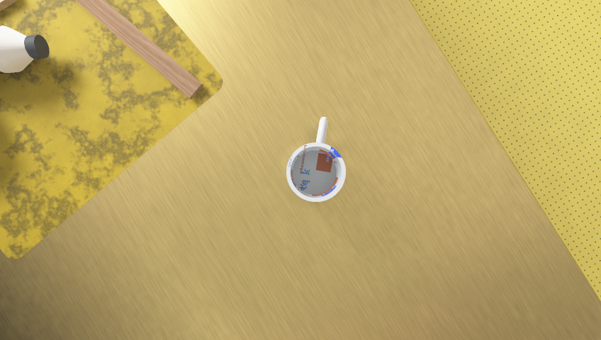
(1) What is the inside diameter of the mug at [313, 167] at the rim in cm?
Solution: 6.4 cm
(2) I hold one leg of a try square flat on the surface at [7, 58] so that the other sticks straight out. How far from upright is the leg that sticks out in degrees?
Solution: 55°
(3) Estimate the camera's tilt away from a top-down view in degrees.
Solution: 1°
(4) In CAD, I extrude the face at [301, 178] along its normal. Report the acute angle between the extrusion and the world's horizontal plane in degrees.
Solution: 90°
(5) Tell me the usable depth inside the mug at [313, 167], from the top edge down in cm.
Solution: 6.1 cm
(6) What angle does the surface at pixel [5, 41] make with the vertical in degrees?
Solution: 58°
